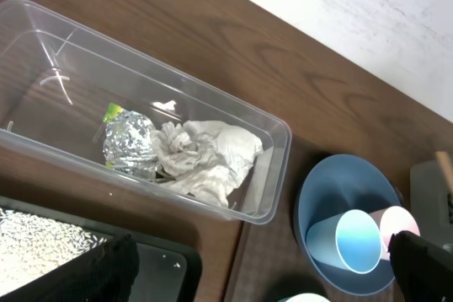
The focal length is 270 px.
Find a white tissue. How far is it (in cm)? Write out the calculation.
Location: (206, 150)
Edge pixels: (151, 140), (247, 172)
Apparent size = √((247 - 151)² + (172 - 140)²) = 101 px
Physical size ≈ 13.3 cm
Depth = focal length × physical size / apparent size = 270 × 13.3 / 101 = 35.6 cm
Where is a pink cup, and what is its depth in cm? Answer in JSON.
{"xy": [393, 218], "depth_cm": 38.6}
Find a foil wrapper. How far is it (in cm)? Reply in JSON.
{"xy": [130, 154], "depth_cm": 32.5}
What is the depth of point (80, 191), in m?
0.315
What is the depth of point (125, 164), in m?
0.329
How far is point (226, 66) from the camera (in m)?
0.457
